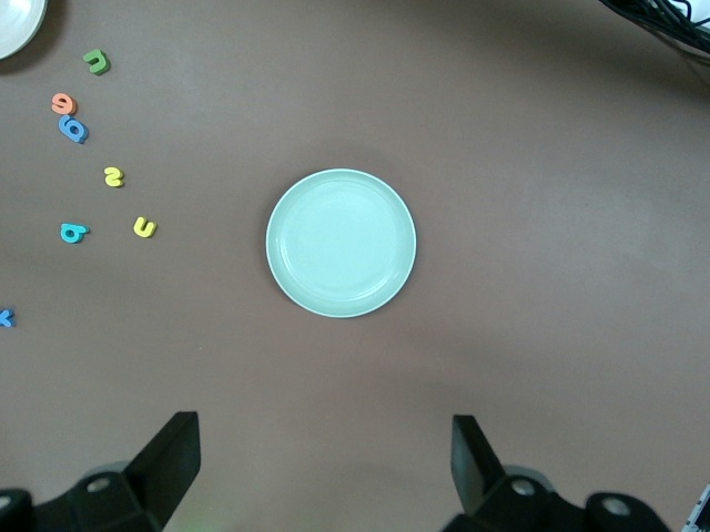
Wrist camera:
Operator: What is the distance between the camera and the spot at pixel (152, 51)?
Robot: about 54.3 centimeters
Operator: is the camera less than 26 centimeters away from the spot at pixel (569, 113)
True or false?
Robot: false
Operator: What's the depth of the spot at pixel (647, 509) in this frame?
Robot: about 9.7 centimeters
Operator: how far away is the spot at pixel (44, 298) from the camera in this shot
Robot: about 59.4 centimeters
Operator: Please estimate how far the spot at pixel (152, 51) lies from the spot at pixel (62, 84).
Robot: about 12.4 centimeters
Operator: Say the depth of the spot at pixel (62, 84).
Robot: about 54.6 centimeters
Operator: Give the depth of the spot at pixel (516, 105) relative to the camera.
Robot: about 57.2 centimeters
Operator: How far away from the viewer does the spot at pixel (138, 137) sit?
Robot: about 56.1 centimeters
